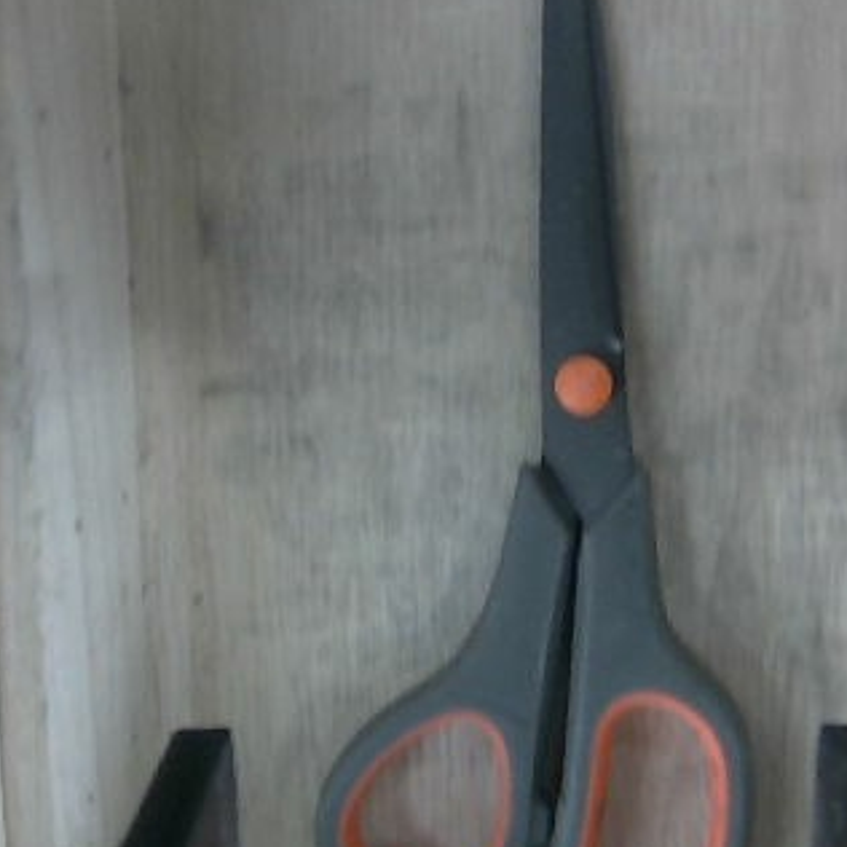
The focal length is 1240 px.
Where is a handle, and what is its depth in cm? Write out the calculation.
Position in the image: (652, 818)
Edges: (565, 749), (748, 775)
Apparent size = sqrt((748 - 565)**2 + (775 - 749)**2) = 185 px
Real size ~ 3.2 cm
Distance = focal length * real size / apparent size = 1240 * 3.2 / 185 = 21.4 cm
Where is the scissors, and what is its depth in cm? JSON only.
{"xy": [462, 784], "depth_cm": 23.3}
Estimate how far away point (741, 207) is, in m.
0.212
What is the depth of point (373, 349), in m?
0.229
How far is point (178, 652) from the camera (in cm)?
24.2
